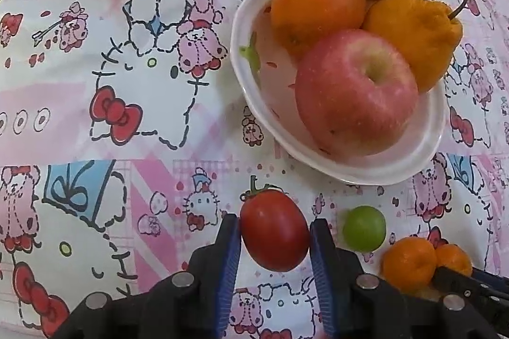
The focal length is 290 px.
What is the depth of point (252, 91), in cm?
18.4
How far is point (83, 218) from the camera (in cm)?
14.6
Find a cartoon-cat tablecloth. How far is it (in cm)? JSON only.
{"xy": [92, 95], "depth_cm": 17.0}
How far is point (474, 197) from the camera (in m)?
0.241
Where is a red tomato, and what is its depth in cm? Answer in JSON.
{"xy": [275, 230], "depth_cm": 11.7}
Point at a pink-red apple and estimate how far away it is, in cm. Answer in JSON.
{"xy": [355, 92], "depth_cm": 15.0}
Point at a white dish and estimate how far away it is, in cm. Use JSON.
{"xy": [241, 52], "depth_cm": 19.3}
